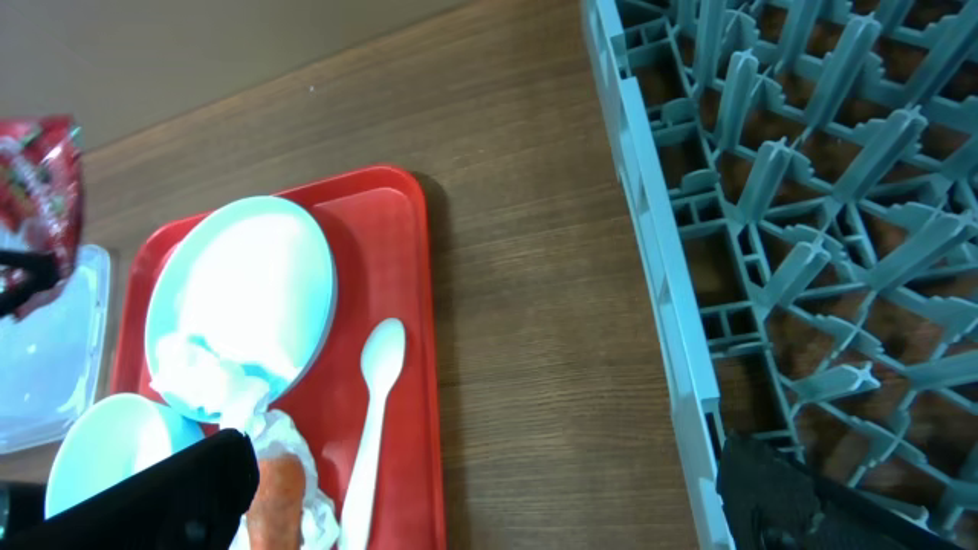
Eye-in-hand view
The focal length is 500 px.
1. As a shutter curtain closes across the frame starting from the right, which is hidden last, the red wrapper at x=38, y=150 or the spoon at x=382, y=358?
the red wrapper
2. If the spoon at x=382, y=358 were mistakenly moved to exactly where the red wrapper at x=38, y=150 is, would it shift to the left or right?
left
